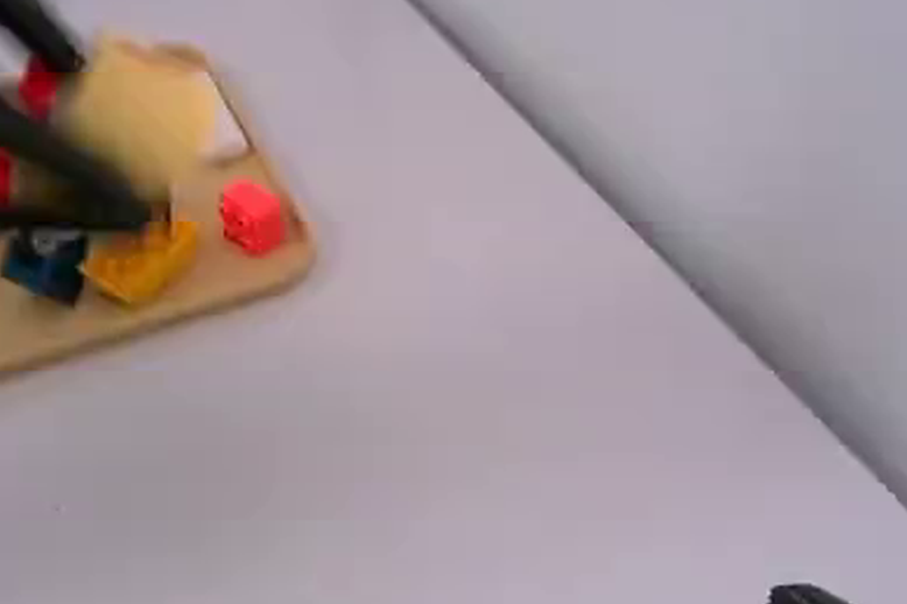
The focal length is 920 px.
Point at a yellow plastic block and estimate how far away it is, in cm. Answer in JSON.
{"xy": [138, 267], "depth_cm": 49.6}
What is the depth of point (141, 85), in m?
0.23
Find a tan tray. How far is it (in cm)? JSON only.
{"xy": [3, 329], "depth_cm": 49.5}
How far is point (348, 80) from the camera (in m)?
0.66
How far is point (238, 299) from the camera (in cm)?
50.5
